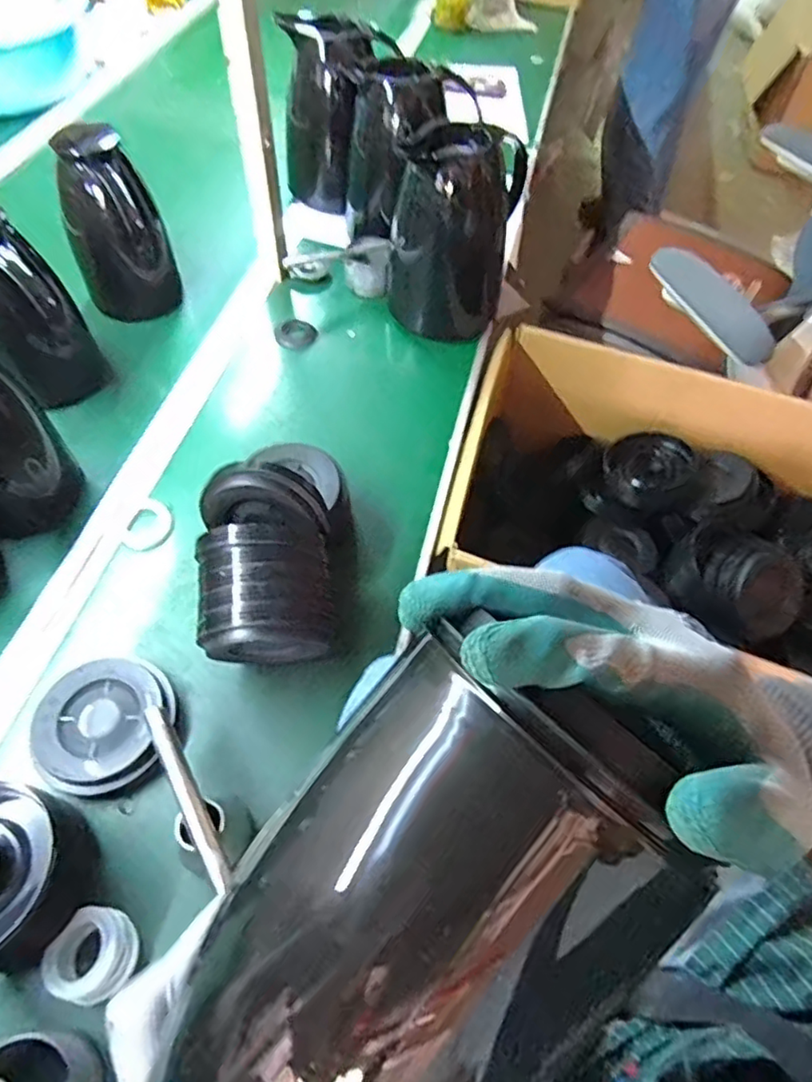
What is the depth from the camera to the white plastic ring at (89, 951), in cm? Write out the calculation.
Edges: (126, 914), (57, 999)
Physical span across the line of sight ~ 8.3 cm
Span in the image = sqrt((126 - 57)**2 + (999 - 914)**2) = 109 px
Focal length ~ 610 px
Depth = focal length * physical span / span in the image = 610 * 8.3 / 109 = 46.4 cm
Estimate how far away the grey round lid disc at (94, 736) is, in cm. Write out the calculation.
Edges: (31, 722), (177, 722)
Physical span across the line of sight ~ 13.2 cm
Span in the image = 177 - 31 = 146 px
Depth = focal length * physical span / span in the image = 610 * 13.2 / 146 = 55.2 cm
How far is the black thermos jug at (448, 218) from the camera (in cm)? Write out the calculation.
Edges: (472, 122), (436, 341)
Physical span across the line of sight ~ 29.1 cm
Span in the image = sqrt((472 - 436)**2 + (341 - 122)**2) = 222 px
Depth = focal length * physical span / span in the image = 610 * 29.1 / 222 = 80.0 cm
